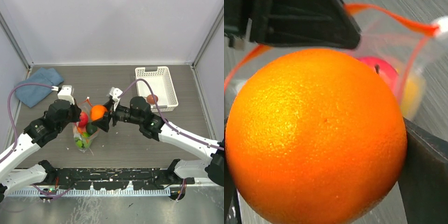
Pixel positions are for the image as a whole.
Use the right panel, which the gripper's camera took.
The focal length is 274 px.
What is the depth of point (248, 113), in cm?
10.0
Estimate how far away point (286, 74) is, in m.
0.103
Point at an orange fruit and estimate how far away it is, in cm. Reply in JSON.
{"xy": [315, 141], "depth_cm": 9.1}
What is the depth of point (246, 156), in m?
0.096
